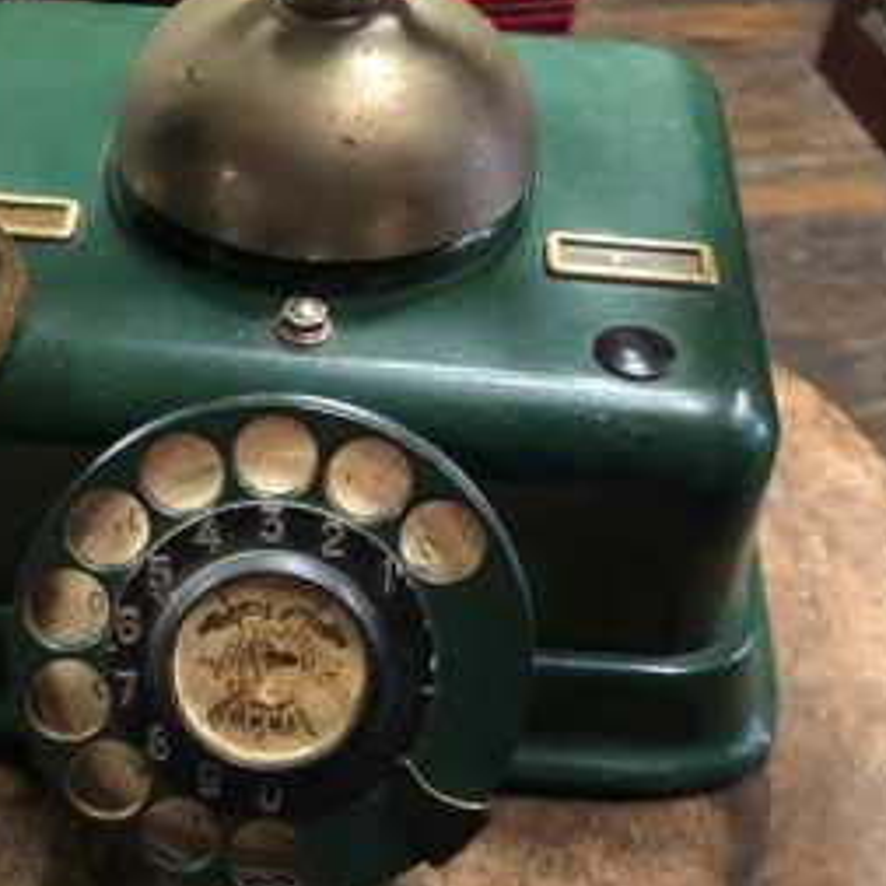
Could you estimate how far the rotary dial is from the camera? 0.40 meters
What's the camera depth reading for the spot at x=768, y=779? 0.44 meters
How much is the distance from the spot at x=330, y=379 to the rotary dial at x=274, y=649? 0.04 meters
Depth reading at the spot at x=702, y=257? 0.43 meters
